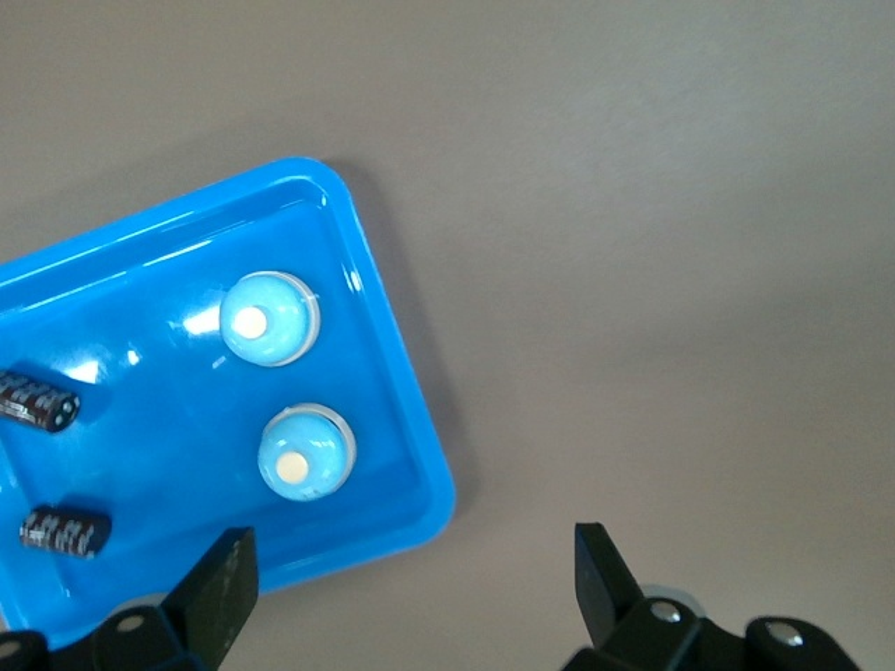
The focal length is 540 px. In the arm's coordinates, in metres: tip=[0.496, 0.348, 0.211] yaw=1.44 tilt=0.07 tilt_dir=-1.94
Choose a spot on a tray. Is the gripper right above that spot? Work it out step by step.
Tray: pixel (109, 318)
Where the gripper would land: (454, 394)
Error right in the image ≈ -0.238 m
Error up in the image ≈ 0.055 m
Image right, in the arm's axes = (cos(yaw), sin(yaw)) = (cos(1.44), sin(1.44)) = (0.130, 0.991)
Image up, in the arm's axes = (-sin(yaw), cos(yaw)) = (-0.991, 0.130)
Move = error right * image right + error up * image up = -0.238 * (0.130, 0.991) + 0.055 * (-0.991, 0.130) = (-0.085, -0.229) m
New position = tip + move = (0.496, 0.348) + (-0.085, -0.229) = (0.411, 0.119) m
Length of the move = sqrt((-0.085)^2 + (-0.229)^2) = 0.244 m
Lined up (within 0.02 m)? 0.244 >= 0.02, so no
